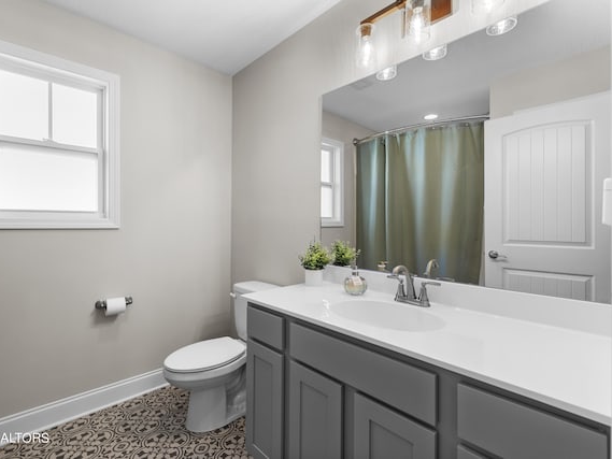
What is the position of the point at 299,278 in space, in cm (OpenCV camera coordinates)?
(-5, 34, 208)

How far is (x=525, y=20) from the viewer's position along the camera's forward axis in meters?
1.22

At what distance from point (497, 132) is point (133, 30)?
232 centimetres

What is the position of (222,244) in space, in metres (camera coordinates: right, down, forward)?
(-0.73, 0.13, 2.65)

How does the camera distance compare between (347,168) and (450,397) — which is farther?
(347,168)

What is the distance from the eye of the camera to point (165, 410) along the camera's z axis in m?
2.00

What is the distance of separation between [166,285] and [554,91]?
2471mm

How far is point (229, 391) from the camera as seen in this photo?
198 cm

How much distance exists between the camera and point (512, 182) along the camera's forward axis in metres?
1.25

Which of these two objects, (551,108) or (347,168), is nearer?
(551,108)

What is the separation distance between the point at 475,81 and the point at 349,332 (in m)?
1.20

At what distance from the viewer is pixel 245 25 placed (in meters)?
2.03

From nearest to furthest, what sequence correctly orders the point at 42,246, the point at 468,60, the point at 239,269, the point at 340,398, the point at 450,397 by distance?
the point at 450,397
the point at 340,398
the point at 468,60
the point at 42,246
the point at 239,269

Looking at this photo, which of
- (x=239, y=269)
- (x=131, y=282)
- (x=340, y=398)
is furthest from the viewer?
(x=239, y=269)

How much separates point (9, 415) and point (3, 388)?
6.3 inches

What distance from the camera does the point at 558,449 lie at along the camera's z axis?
691mm

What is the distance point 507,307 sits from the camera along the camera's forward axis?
4.08ft

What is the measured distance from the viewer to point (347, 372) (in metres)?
1.10

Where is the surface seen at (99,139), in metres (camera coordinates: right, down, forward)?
(-1.41, -0.61, 2.05)

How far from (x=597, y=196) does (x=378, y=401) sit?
1014 mm

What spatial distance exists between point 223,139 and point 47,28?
1.26 metres

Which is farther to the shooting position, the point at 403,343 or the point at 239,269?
the point at 239,269

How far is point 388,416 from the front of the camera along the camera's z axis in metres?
0.98
